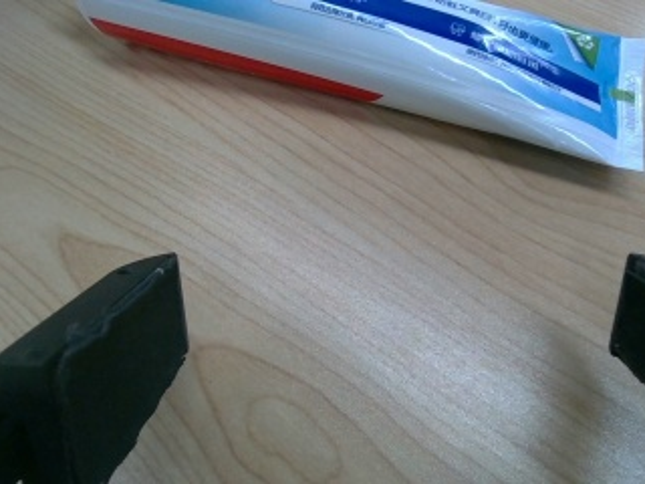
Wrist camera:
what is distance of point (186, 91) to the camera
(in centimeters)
I'd estimate 16.1cm.
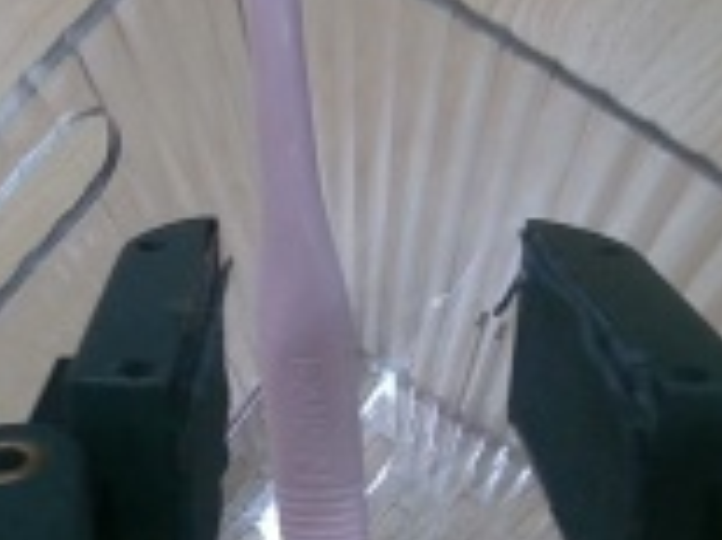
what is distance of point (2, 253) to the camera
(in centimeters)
I'd estimate 22.5cm.
